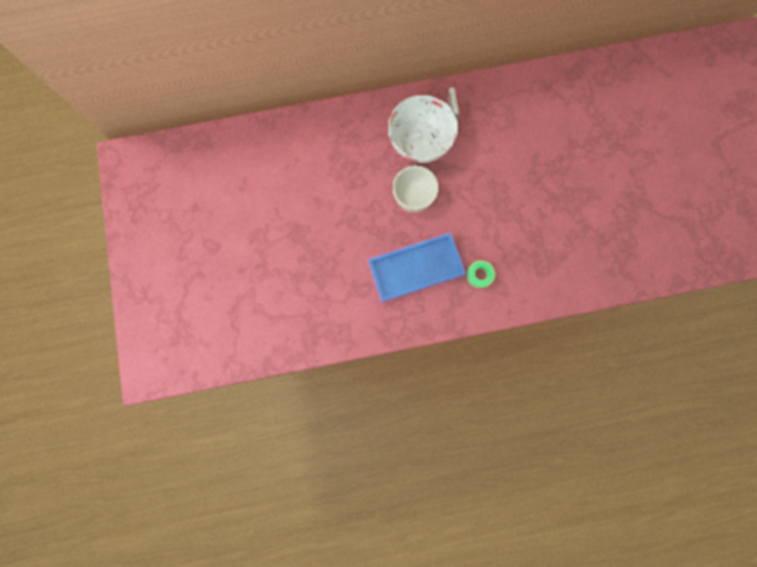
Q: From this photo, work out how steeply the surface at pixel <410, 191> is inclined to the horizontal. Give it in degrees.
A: 0
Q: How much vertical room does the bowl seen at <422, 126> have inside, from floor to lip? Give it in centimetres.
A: 6.0
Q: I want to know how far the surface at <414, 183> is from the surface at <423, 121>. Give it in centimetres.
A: 15.7
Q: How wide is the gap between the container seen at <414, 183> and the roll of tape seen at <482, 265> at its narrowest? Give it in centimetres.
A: 16.4
